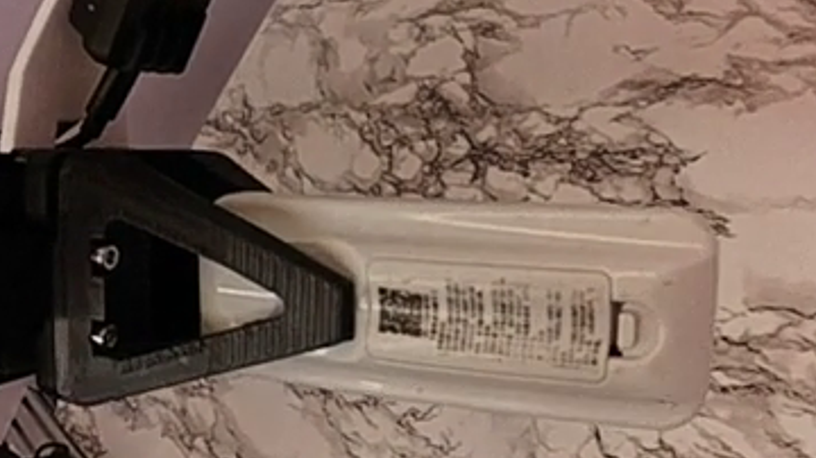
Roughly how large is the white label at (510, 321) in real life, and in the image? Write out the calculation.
True size ≈ 5.4 cm
Endpoints: (370, 314), (610, 327)
Apparent size = √((610 − 370)² + (327 − 314)²) = 240 px
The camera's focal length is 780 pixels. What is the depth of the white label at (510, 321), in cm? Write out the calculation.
Distance from the camera = focal length × true size / apparent size = 780 × 5.4 / 240 = 17.6 cm
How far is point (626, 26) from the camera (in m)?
0.52
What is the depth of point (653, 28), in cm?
50.5
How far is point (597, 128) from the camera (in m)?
0.50
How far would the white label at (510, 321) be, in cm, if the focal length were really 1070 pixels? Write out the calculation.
Distance from the camera = focal length × true size / apparent size = 1070 × 5.4 / 240 = 24.1 cm
